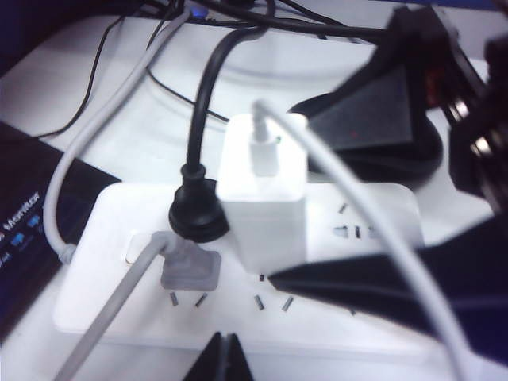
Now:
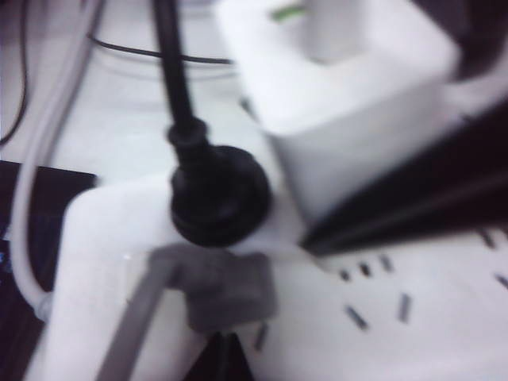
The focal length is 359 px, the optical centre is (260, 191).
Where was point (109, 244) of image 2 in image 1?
[118, 230]
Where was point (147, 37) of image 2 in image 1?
[189, 84]
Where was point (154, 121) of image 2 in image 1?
[174, 150]
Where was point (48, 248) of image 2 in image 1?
[72, 220]
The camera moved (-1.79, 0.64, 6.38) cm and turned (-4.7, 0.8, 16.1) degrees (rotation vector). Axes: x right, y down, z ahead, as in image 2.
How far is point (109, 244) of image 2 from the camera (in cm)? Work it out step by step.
Match in image 1: (118, 230)
Lens distortion: small
With the camera's turn undone = (118, 230) rotated by (4.7, -0.8, -16.1) degrees = (126, 239)
Shift in x = 126 - 109 = 17 px
Pixels from centre = 126 - 260 = -134 px
Depth = (focal length * move right - pixels from centre * move ahead) / shift = (359 * (-1.79) - (-134) * 6.38) / 17 = (-642.61 - (-854.92)) / 17 = 212.31 / 17 = 12.5 cm
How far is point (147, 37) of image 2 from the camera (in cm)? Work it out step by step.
Match in image 1: (189, 84)
Lens distortion: small
With the camera's turn undone = (189, 84) rotated by (4.7, -0.8, -16.1) degrees = (150, 77)
Shift in y = 77 - 37 = 40 px
Pixels from centre = 77 - 191 = -114 px
Depth = (focal length * move down - pixels from centre * move ahead) / shift = (359 * 0.64 - (-114) * 6.38) / 40 = (229.76 - (-727.32)) / 40 = 957.08 / 40 = 23.9 cm
